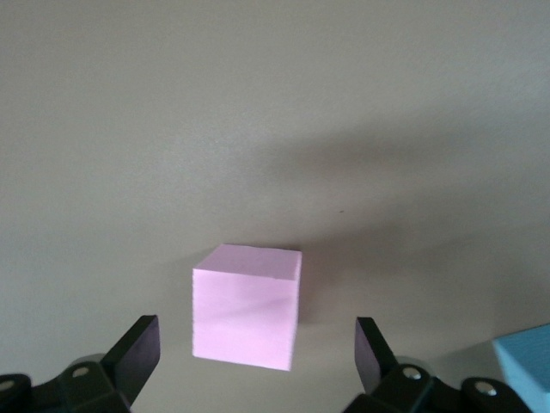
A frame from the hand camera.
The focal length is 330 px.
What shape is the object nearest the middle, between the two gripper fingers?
It is shaped like a cube.

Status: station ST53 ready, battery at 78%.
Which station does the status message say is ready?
The station that is ready is ST53.

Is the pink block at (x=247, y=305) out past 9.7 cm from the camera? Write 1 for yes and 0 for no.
1

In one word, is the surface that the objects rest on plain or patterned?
Plain

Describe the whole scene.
A pink block sits on a plain greyish surface, between two black gripper fingers that reach in from the bottom of the view. Part of a light blue block shows at the right edge. Soft shadows fall across the surface.

